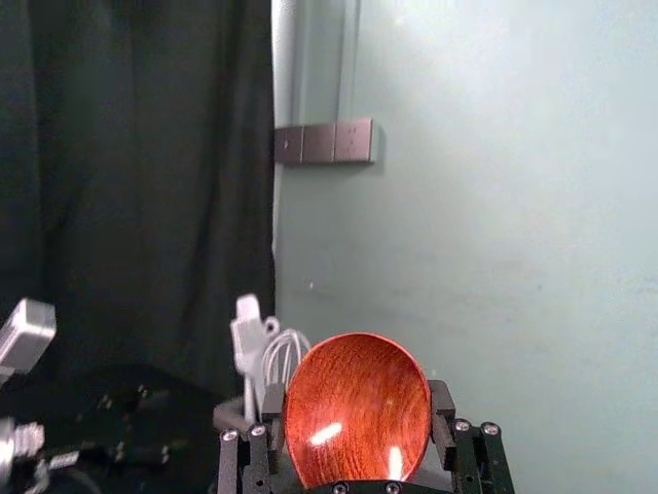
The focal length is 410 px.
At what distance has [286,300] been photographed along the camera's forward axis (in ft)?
3.38

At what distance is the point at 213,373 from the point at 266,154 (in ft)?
1.83

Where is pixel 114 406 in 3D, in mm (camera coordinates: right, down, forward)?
(-228, 169, 429)

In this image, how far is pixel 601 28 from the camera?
26.05 inches

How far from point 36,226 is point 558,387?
3.137 ft

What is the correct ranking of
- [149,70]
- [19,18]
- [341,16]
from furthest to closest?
[341,16]
[149,70]
[19,18]

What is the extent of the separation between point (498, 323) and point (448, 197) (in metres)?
0.26

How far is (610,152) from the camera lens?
66.1cm

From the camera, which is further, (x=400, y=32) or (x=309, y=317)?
(x=309, y=317)

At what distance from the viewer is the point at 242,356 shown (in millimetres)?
354

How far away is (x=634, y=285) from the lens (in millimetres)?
649

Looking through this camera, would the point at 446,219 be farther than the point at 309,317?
No

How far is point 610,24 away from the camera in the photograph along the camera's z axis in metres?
0.66

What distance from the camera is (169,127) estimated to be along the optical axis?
2.785ft

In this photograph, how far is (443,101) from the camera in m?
0.80

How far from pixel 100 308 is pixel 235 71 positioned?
0.60 metres

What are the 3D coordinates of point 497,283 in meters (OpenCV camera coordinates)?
(0.318, 0.067, 0.760)
